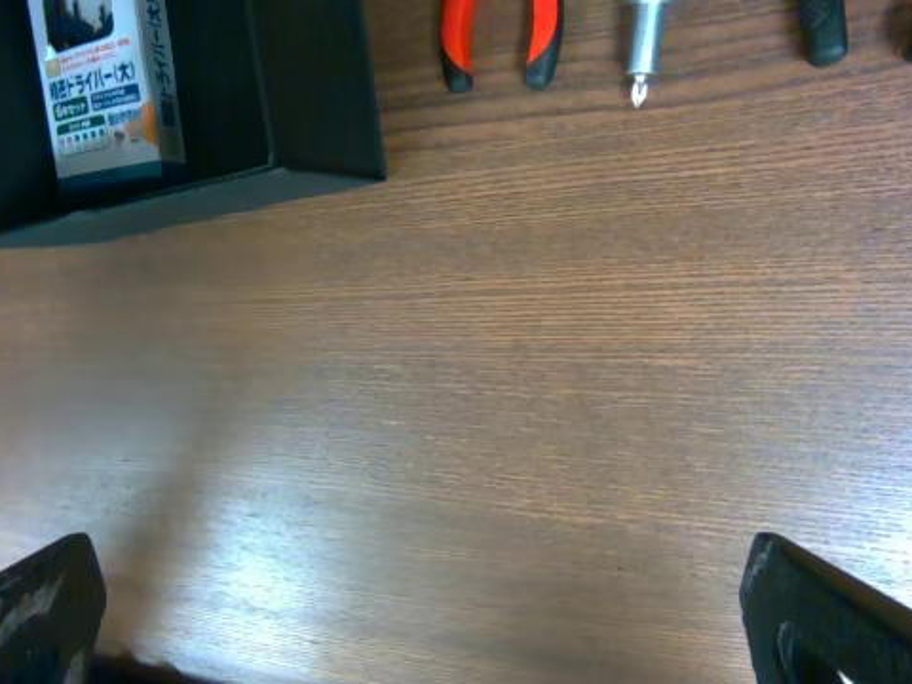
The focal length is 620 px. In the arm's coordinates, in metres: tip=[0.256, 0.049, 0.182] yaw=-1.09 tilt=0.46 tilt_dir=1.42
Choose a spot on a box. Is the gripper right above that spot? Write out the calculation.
Box: pixel (103, 50)
Where the gripper would land: (593, 355)
Error right in the picture ≈ -0.248 m
Error up in the picture ≈ 0.144 m
Picture right, in the arm's axes = (cos(yaw), sin(yaw)) = (cos(-1.09), sin(-1.09)) = (0.462, -0.887)
Picture up, in the arm's axes = (-sin(yaw), cos(yaw)) = (0.887, 0.462)
Move = error right × picture right + error up × picture up = -0.248 × (0.462, -0.887) + 0.144 × (0.887, 0.462) = (0.013, 0.287) m
Goal = tip + move = (0.256, 0.049) + (0.013, 0.287) = (0.269, 0.336) m
Distance to move = √(0.013² + 0.287²) = 0.287 m
Lined up (within 0.02 m)? 0.287 ≥ 0.02, so no
